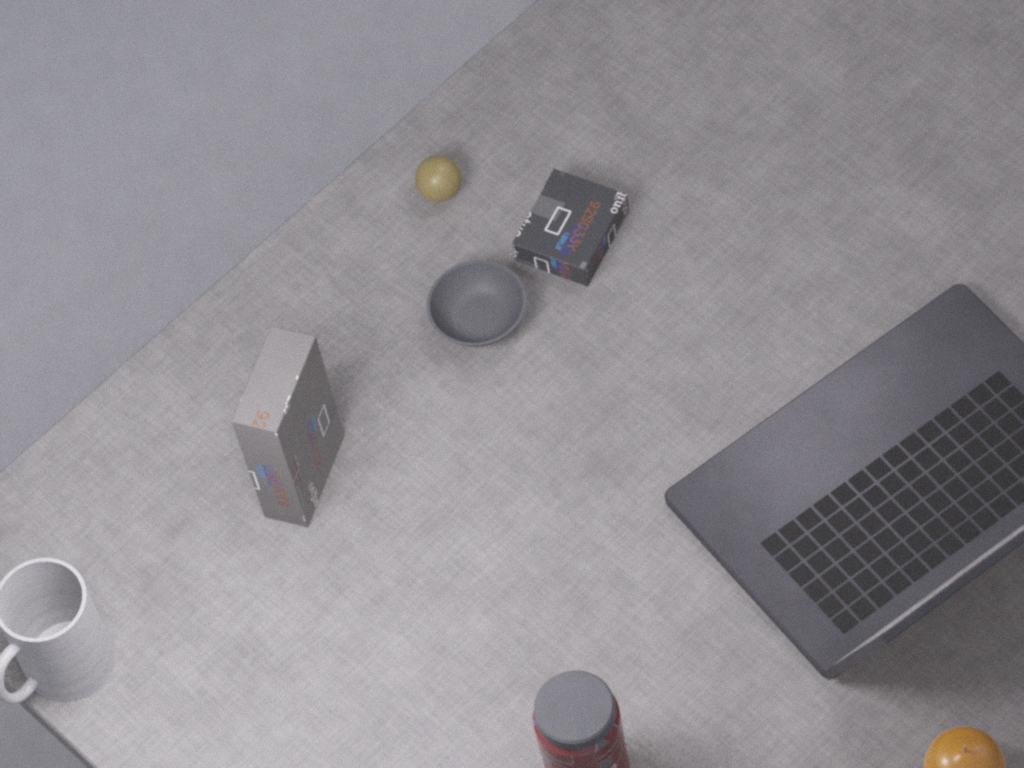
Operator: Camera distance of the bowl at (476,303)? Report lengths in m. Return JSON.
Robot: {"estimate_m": 3.2}
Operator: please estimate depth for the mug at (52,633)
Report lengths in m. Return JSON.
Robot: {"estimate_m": 3.1}
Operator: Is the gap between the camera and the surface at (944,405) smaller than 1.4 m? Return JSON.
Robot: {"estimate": false}
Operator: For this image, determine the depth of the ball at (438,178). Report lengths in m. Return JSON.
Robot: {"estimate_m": 3.2}
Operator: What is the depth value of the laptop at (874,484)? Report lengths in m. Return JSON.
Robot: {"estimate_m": 3.1}
